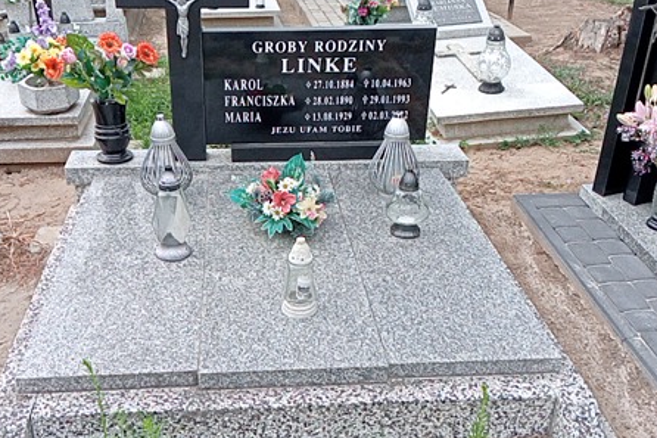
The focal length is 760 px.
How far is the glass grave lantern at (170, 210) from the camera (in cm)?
268.3
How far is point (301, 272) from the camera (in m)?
2.315
